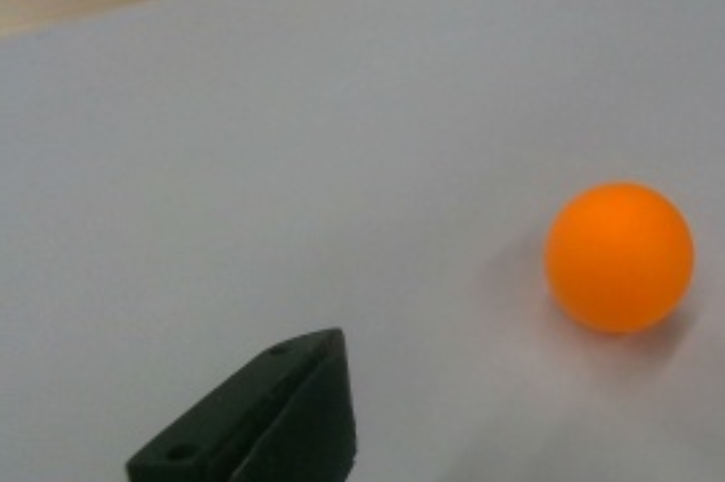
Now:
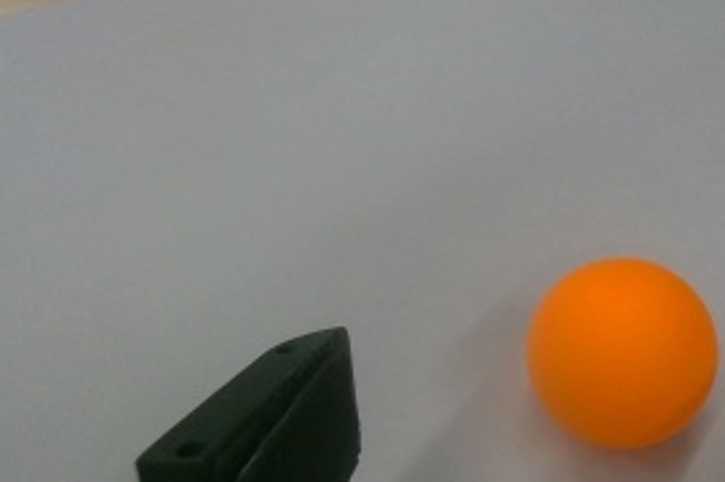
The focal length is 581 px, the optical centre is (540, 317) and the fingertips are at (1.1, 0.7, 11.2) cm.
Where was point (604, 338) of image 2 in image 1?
[605, 240]
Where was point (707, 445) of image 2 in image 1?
[690, 341]
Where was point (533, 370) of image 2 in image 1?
[550, 276]
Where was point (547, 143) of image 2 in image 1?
[552, 115]
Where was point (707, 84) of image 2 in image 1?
[693, 68]
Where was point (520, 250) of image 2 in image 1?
[533, 199]
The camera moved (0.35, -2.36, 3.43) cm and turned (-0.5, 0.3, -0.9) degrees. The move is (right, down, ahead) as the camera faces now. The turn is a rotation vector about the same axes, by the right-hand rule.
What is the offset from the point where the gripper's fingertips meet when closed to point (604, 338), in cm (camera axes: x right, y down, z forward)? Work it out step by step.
Same point in image 1: (605, 240)
Lens distortion: small
Corrected for the turn = (605, 240) rotated by (0.5, -0.3, 0.9) degrees = (603, 236)
Shift in y = 236 - 338 = -102 px
Pixels from centre = 236 - 317 = -81 px
Depth = (focal length * move down - pixels from centre * move ahead) / shift = (581 * (-2.36) - (-81) * 3.43) / (-102) = (-1371.16 - (-277.83)) / (-102) = -1093.33 / (-102) = 10.7 cm
Right of the camera = (x - centre x) * depth / focal length = (604 - 540) * 10.7 / 581 = 1.2 cm
Down from the camera = (y - centre y) * depth / focal length = (338 - 317) * 10.7 / 581 = 0.4 cm
From the fingertips = (right, down, depth) - fingertips = (1.2, 0.4, 10.7) - (1.1, 0.7, 11.2) = (0.1, -0.3, -0.5) cm
Between the fingers? yes
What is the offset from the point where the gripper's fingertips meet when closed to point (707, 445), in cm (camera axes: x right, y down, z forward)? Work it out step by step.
Same point in image 1: (690, 341)
Lens distortion: small
Corrected for the turn = (690, 341) rotated by (0.5, -0.3, 0.9) degrees = (686, 338)
Shift in y = 338 - 445 = -107 px
Pixels from centre = 338 - 317 = 21 px
Depth = (focal length * move down - pixels from centre * move ahead) / shift = (581 * (-2.36) - 21 * 3.43) / (-107) = (-1371.16 - 72.03) / (-107) = -1443.19 / (-107) = 13.5 cm
Right of the camera = (x - centre x) * depth / focal length = (707 - 540) * 13.5 / 581 = 3.9 cm
Down from the camera = (y - centre y) * depth / focal length = (445 - 317) * 13.5 / 581 = 3.0 cm
From the fingertips = (right, down, depth) - fingertips = (3.9, 3.0, 13.5) - (1.1, 0.7, 11.2) = (2.8, 2.3, 2.3) cm
Between the fingers? no
